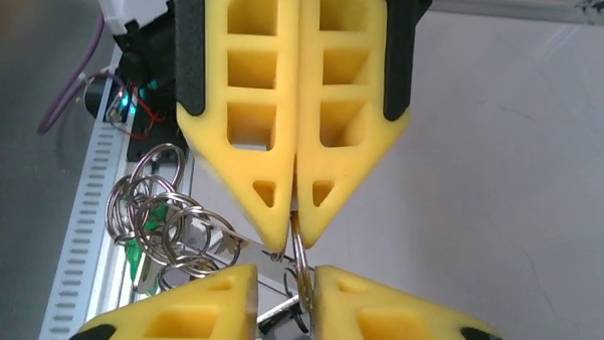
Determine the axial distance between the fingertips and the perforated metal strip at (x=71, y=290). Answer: ~0.220 metres
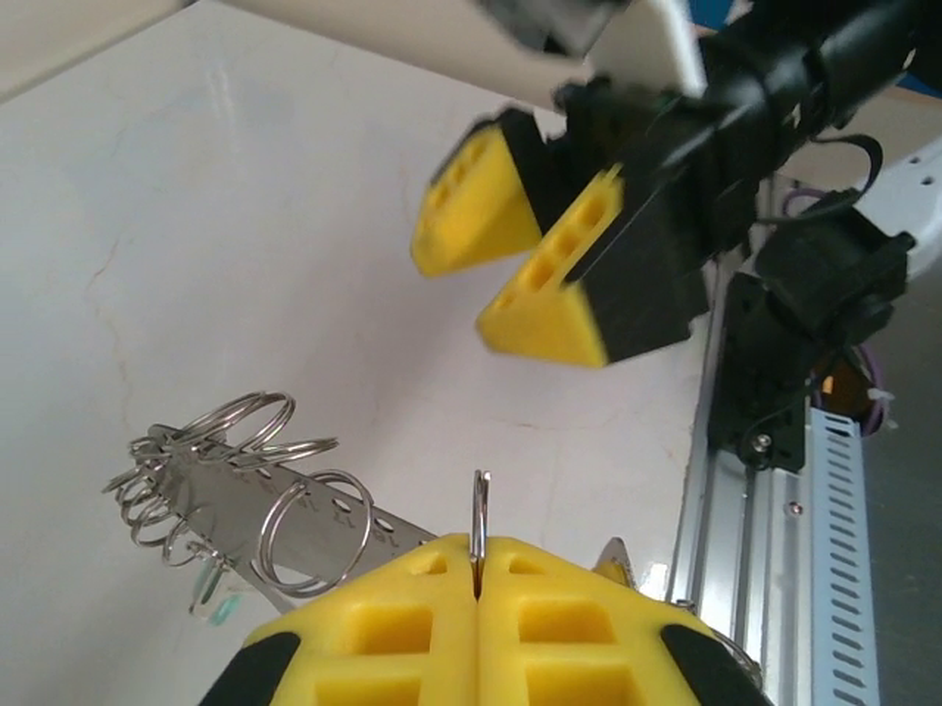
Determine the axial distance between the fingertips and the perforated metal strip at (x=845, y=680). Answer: ~0.154 metres
